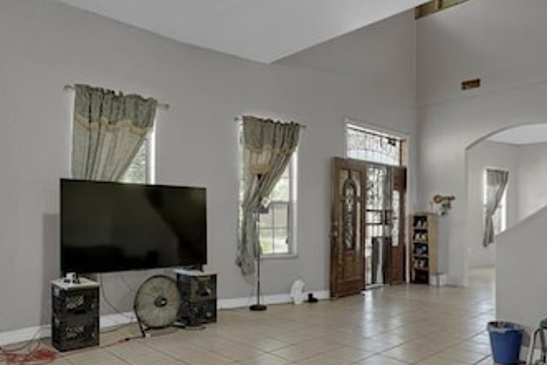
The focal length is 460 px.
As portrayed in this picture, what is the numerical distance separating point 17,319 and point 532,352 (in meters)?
4.46

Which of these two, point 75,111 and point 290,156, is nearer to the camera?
point 75,111

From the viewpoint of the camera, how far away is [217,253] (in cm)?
566

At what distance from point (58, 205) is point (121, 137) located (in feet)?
3.07

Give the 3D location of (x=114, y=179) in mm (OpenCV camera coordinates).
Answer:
(-1670, -21, 4795)

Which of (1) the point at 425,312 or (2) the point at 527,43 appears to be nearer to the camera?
(1) the point at 425,312

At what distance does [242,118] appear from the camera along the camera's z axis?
19.4 feet

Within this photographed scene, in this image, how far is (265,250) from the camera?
624 centimetres

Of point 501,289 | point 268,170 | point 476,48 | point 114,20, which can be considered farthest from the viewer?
point 476,48

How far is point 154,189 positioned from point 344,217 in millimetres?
3205

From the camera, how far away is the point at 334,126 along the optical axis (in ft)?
23.1

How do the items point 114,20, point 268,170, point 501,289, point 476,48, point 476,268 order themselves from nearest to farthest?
point 501,289 → point 114,20 → point 268,170 → point 476,48 → point 476,268

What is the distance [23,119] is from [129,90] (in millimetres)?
1139

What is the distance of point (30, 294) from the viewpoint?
14.0 feet

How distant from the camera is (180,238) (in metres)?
4.97

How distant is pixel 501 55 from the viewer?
7396 millimetres

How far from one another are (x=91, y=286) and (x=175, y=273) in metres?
1.17

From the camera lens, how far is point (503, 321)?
3.99m

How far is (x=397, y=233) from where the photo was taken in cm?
819

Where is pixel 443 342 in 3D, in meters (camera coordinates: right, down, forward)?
(1.69, 1.60, 4.42)

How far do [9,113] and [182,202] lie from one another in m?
1.84

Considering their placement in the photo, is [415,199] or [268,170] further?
[415,199]

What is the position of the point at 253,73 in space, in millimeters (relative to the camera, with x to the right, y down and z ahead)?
(-267, -1432, 6177)
